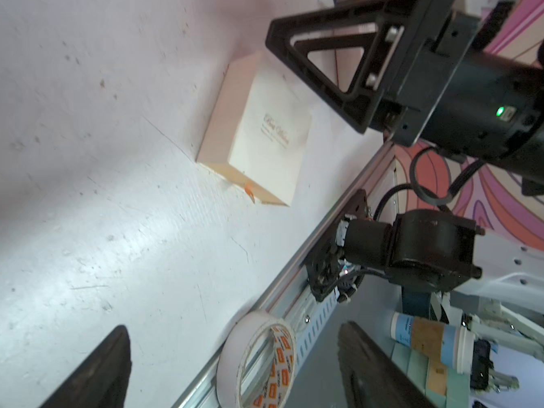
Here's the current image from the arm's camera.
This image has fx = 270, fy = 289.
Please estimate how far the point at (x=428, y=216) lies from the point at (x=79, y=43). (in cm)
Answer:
38.3 cm.
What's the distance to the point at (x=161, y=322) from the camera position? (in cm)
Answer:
19.4 cm.
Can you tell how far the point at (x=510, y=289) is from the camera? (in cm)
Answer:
33.2 cm.
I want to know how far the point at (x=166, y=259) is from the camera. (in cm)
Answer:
19.3 cm.
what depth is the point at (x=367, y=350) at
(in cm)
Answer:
8.5 cm.
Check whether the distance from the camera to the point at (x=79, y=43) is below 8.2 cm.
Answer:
No.
